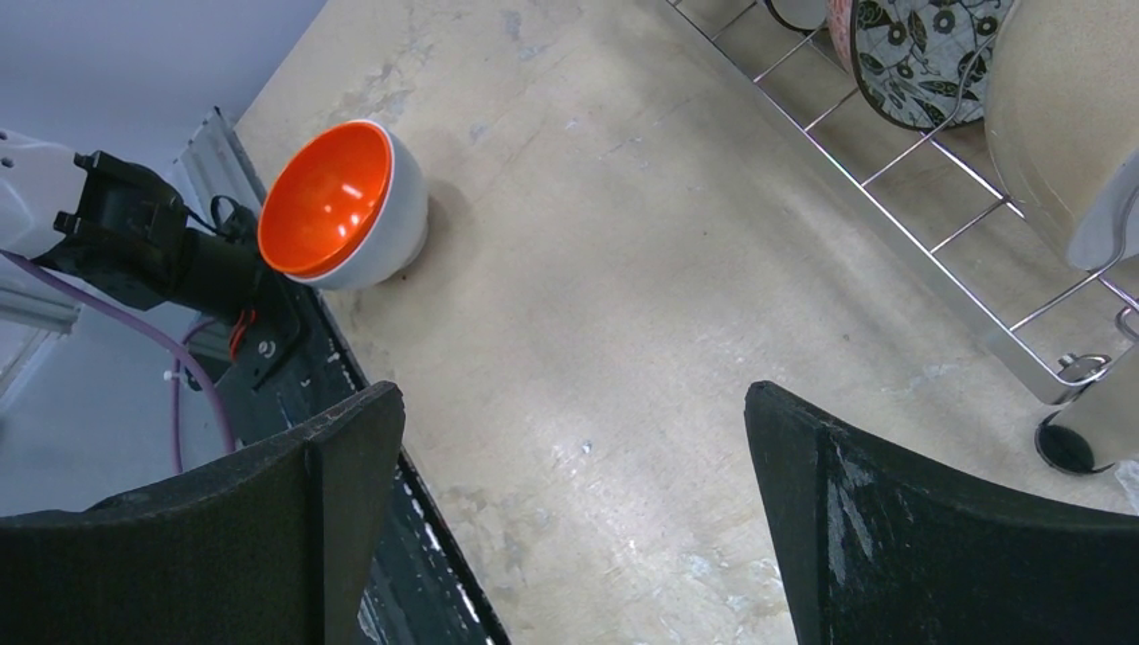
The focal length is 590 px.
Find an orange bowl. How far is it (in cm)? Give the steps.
Pixel: (321, 207)
Edge pixels: (277, 271), (378, 125)
Span in pixels = sqrt((378 - 277)^2 + (271 - 125)^2) = 178 px
Actual span ≈ 11.6 cm
Depth = focal length * actual span / span in pixels = 590 * 11.6 / 178 = 38.4 cm
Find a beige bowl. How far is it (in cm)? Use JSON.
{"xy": [1061, 101], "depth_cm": 14.2}
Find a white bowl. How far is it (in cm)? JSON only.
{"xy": [390, 247], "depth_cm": 36.8}
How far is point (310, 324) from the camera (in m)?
0.452
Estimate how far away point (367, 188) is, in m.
0.414
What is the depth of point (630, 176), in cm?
34.7
